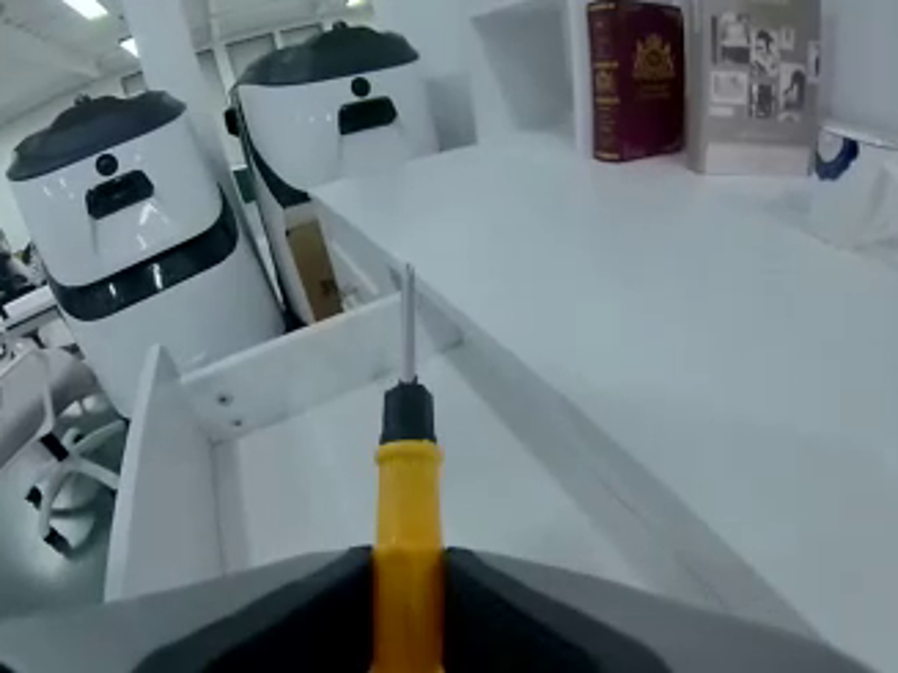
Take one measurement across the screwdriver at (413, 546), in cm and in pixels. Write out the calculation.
True size ≈ 1.8 cm
Endpoints: (374, 546), (443, 546)
Size in the image = 443 - 374 = 69 px
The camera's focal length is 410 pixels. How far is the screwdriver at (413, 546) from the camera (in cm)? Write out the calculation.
Distance = focal length × true size / size in the image = 410 × 1.8 / 69 = 10.7 cm
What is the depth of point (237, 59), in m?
4.318
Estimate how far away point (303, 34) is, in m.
4.288
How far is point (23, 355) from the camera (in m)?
0.917
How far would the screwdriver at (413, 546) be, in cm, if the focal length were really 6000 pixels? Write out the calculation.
Distance = focal length × true size / size in the image = 6000 × 1.8 / 69 = 156.5 cm
